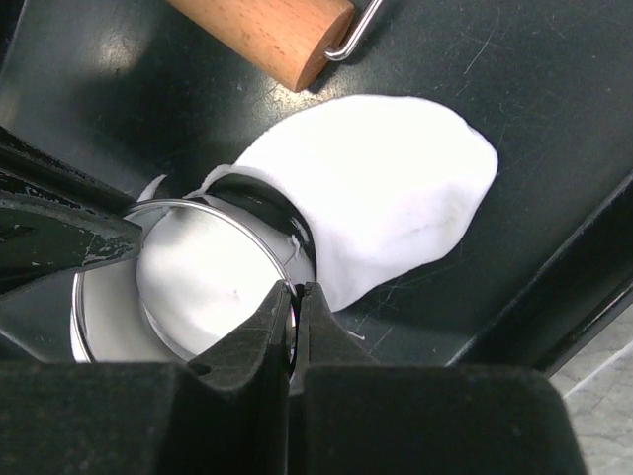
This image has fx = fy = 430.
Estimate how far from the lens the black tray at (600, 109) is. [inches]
5.2 in.

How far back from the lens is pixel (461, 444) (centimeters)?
3.0 cm.

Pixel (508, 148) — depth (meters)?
0.141 m.

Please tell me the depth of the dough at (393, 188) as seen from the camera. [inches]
5.8 in.

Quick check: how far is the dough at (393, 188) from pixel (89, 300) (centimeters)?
11.2 cm.

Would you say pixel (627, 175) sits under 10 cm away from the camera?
No.

